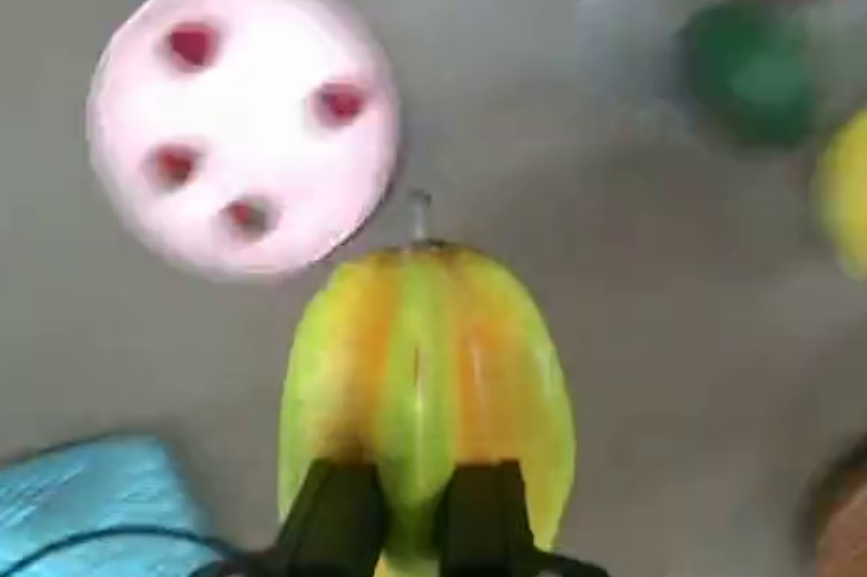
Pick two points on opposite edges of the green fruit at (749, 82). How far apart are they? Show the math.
Real size ≈ 8.2 cm
Edge pixels: (733, 3), (763, 144)
Size in the image = √((763 - 733)² + (144 - 3)²) = 144 px
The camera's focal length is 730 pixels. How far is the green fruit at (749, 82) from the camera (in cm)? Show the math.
Depth = focal length · real size / size in the image = 730 · 8.2 / 144 = 41.6 cm
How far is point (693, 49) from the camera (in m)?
0.43
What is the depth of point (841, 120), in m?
0.49
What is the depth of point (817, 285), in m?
0.53
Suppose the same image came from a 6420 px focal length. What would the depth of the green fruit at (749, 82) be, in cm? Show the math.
Depth = focal length · real size / size in the image = 6420 · 8.2 / 144 = 365.6 cm
